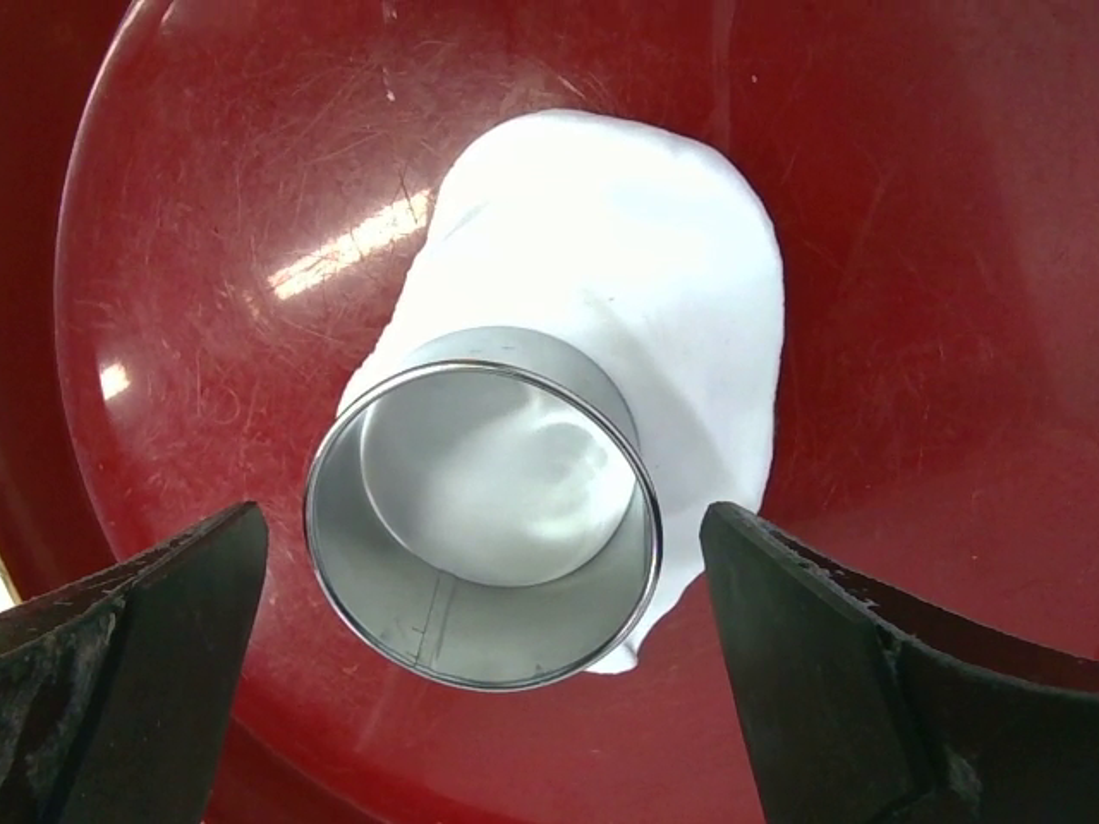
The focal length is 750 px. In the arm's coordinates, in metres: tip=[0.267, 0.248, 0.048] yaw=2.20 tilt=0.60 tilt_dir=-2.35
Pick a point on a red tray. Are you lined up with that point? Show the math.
Red tray: at (976, 145)
Going straight down, the gripper lands at: (500, 467)
Offset right in the image ≈ 0.099 m
Offset up in the image ≈ 0.074 m
Image right, in the arm's axes = (cos(yaw), sin(yaw)) = (cos(2.20), sin(2.20)) = (-0.589, 0.808)
Image up, in the arm's axes = (-sin(yaw), cos(yaw)) = (-0.808, -0.589)
Move = offset right × image right + offset up × image up = 0.099 × (-0.589, 0.808) + 0.074 × (-0.808, -0.589) = (-0.118, 0.036) m
Target = tip + move = (0.267, 0.248) + (-0.118, 0.036) = (0.149, 0.284) m
Length of the move = √((-0.118)² + 0.036²) = 0.123 m
Lined up (within 0.02 m)? 0.123 ≥ 0.02, so no
